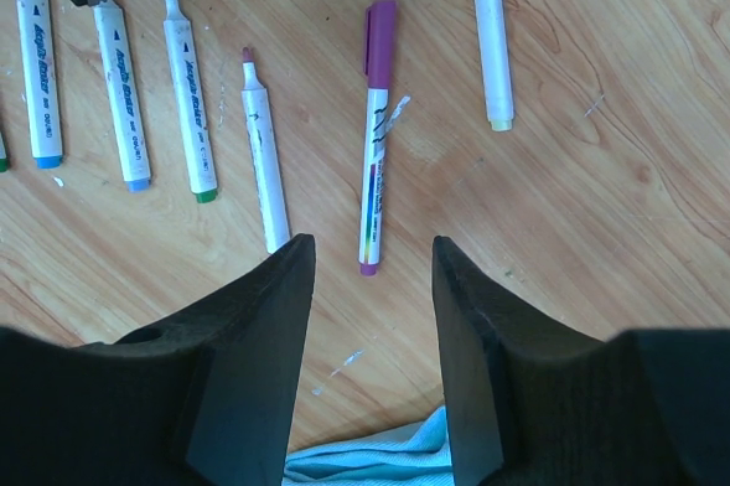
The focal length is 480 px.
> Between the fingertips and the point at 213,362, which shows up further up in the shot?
the fingertips
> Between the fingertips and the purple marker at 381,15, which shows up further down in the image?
the fingertips
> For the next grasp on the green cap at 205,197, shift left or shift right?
left
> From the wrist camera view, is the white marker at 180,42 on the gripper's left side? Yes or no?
yes
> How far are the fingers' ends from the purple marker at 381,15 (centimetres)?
12.9
